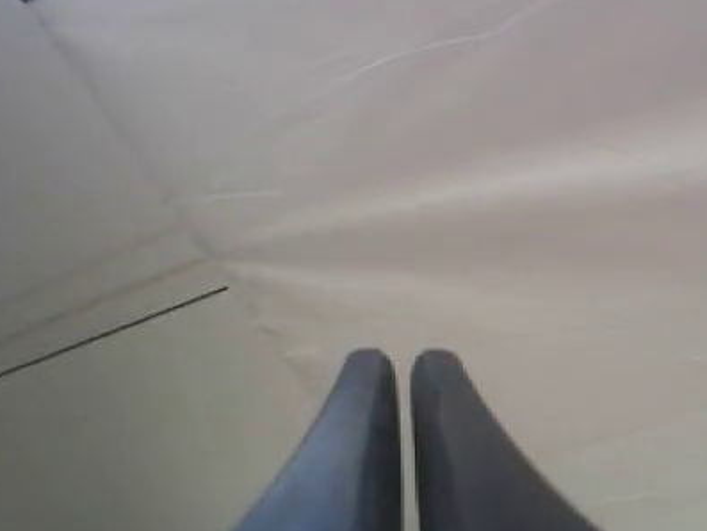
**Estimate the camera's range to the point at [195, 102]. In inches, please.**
33.7 inches

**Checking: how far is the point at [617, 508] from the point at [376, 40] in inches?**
22.2 inches

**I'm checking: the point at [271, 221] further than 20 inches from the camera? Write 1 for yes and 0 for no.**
1

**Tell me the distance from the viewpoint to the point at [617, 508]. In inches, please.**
38.1 inches

